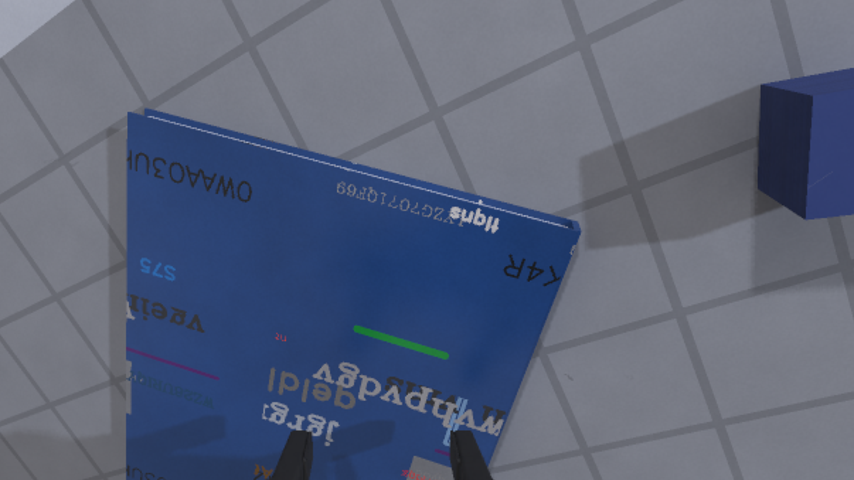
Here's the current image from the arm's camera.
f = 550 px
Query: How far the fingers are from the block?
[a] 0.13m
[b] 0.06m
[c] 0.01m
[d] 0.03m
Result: [a] 0.13m
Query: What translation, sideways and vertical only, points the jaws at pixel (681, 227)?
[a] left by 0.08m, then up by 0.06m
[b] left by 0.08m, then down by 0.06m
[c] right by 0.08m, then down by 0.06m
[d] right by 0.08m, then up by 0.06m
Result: [d] right by 0.08m, then up by 0.06m
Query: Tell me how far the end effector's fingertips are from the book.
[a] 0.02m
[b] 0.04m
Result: [b] 0.04m
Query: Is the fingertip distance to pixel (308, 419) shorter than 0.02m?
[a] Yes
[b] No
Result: [b] No
